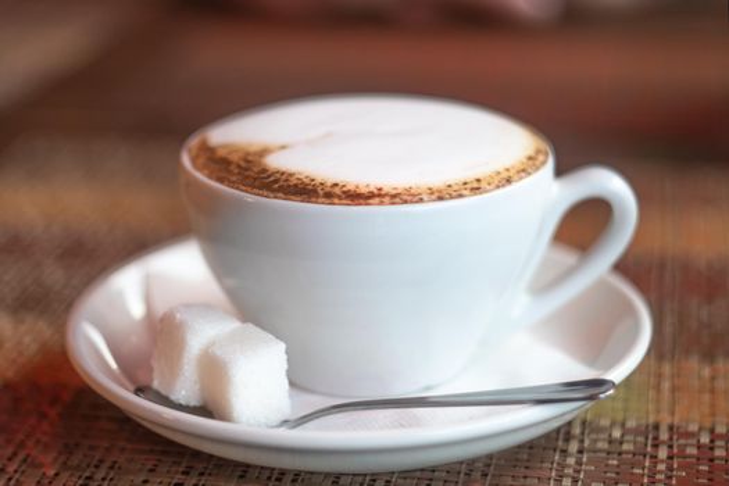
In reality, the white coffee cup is 4.1 in wide.
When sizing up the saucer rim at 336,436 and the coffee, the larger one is the saucer rim.
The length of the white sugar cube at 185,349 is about 1.0 in.
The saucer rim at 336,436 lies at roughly 14.0 in from the camera.
